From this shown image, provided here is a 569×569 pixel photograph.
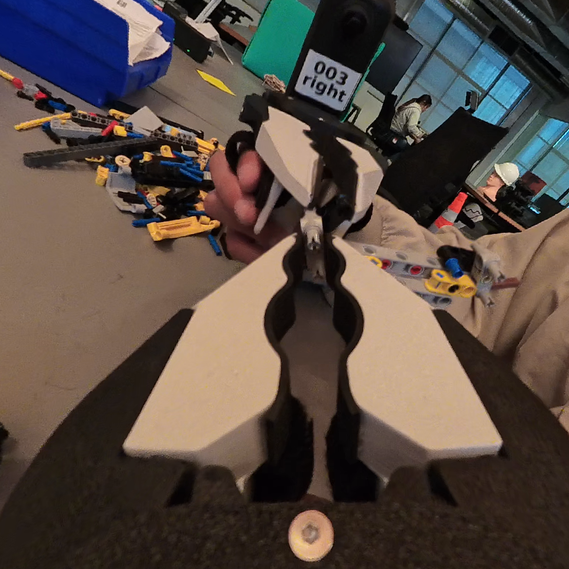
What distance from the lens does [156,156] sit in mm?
369

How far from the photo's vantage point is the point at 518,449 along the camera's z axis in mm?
62

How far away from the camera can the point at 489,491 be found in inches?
2.23

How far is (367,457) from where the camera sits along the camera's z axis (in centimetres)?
7.4

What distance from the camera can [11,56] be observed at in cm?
42.1

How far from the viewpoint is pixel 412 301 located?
0.314ft

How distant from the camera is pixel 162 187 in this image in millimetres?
364

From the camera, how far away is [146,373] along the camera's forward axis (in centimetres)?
8.1

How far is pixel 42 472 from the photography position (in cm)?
6.6
